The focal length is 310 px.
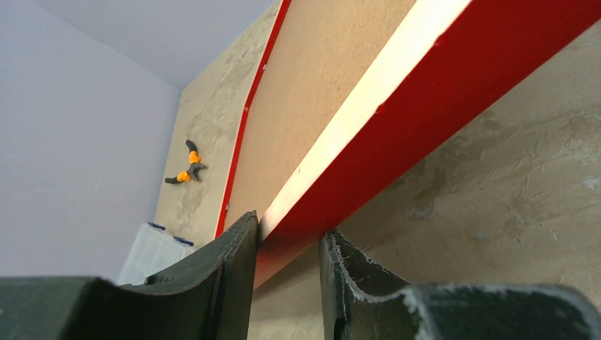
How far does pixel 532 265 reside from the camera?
0.200 metres

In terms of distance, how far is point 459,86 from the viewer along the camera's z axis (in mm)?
62

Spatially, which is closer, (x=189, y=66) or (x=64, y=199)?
(x=64, y=199)

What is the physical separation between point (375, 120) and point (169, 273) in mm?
65

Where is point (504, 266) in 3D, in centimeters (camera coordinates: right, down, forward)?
(13.9, 6.6, 21.0)

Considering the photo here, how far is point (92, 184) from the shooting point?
0.588m

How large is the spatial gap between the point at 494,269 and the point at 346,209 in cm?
16.8

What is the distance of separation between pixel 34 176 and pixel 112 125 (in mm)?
188

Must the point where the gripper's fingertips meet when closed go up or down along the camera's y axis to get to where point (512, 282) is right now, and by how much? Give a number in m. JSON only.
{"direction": "down", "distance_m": 0.050}

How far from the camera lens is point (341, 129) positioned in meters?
0.080

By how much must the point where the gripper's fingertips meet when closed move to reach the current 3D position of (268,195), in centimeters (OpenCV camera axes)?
(-1.7, -0.9, 5.7)

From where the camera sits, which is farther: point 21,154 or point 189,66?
point 189,66

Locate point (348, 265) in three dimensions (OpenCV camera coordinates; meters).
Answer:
(0.012, 0.026, 0.086)

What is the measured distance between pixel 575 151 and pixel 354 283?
226 mm

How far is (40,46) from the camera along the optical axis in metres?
0.612

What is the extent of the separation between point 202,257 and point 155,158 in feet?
2.316

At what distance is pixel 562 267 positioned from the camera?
0.625 ft

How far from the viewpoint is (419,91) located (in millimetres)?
63

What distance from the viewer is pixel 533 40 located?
0.182ft

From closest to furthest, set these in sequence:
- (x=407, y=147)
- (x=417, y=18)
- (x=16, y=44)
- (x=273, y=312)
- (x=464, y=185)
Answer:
(x=417, y=18)
(x=407, y=147)
(x=464, y=185)
(x=273, y=312)
(x=16, y=44)

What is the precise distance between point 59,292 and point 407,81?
0.205 ft

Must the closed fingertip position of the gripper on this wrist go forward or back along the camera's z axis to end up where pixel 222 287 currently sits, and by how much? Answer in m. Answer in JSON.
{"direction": "back", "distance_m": 0.068}

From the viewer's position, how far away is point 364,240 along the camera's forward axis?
0.957 feet

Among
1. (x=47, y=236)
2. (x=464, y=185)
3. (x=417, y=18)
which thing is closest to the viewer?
(x=417, y=18)

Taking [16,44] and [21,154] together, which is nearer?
[21,154]

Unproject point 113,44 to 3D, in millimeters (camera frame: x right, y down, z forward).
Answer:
(-463, -309, 727)

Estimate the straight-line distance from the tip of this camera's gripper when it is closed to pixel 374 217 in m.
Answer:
0.165
